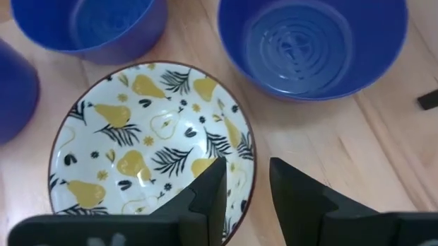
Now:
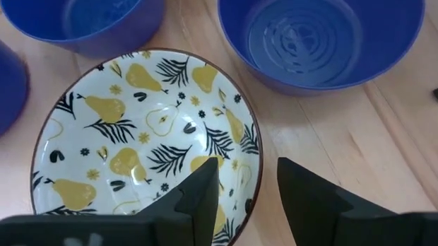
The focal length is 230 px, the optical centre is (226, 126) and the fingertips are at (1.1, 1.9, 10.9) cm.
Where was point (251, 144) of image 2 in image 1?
[246, 151]
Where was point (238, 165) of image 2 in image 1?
[235, 168]
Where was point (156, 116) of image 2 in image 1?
[159, 121]
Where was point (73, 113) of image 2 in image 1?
[84, 120]
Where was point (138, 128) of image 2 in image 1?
[143, 132]
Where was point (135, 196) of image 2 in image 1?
[141, 194]
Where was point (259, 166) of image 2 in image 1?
[254, 170]
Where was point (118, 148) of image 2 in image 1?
[124, 150]
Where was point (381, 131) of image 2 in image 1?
[368, 135]
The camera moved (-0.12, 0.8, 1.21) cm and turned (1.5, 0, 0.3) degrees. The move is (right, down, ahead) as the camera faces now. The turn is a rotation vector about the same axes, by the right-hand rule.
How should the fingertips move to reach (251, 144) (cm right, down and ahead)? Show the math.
Match in image 1: (246, 151)
Lens distortion: small
Without the rotation = (246, 151) rotated by (-1.5, 0, -0.3) degrees = (246, 157)
Disparity in y = 157 - 144 = 13 px
Pixels from centre = 157 - 126 = 31 px
Depth = (focal length * move down - pixels from centre * move ahead) / disparity = (230 * 0.8 - 31 * 1.21) / 13 = (184 - 37.51) / 13 = 146.49 / 13 = 11.3 cm
Right of the camera = (x - centre x) * depth / focal length = (251 - 226) * 11.3 / 230 = 1.2 cm
Down from the camera = (y - centre y) * depth / focal length = (144 - 126) * 11.3 / 230 = 0.9 cm
From the fingertips = (right, down, depth) - fingertips = (1.2, 0.9, 11.3) - (1.1, 1.9, 10.9) = (0.1, -1.0, 0.4) cm
Is that point where the fingertips would close? maybe
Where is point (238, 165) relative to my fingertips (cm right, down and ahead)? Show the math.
Match in image 1: (235, 168)
Lens distortion: small
Without the rotation = (235, 168) rotated by (-1.5, 0, -0.3) degrees = (235, 174)
Disparity in y = 174 - 165 = 9 px, too small to triangulate
Estimated depth ~ 13.0 cm
Right of the camera = (x - centre x) * depth / focal length = (238 - 226) * 13.0 / 230 = 0.7 cm
Down from the camera = (y - centre y) * depth / focal length = (165 - 126) * 13.0 / 230 = 2.2 cm
From the fingertips = (right, down, depth) - fingertips = (0.7, 2.2, 13.0) - (1.1, 1.9, 10.9) = (-0.4, 0.3, 2.1) cm
Is that point where the fingertips would close? no
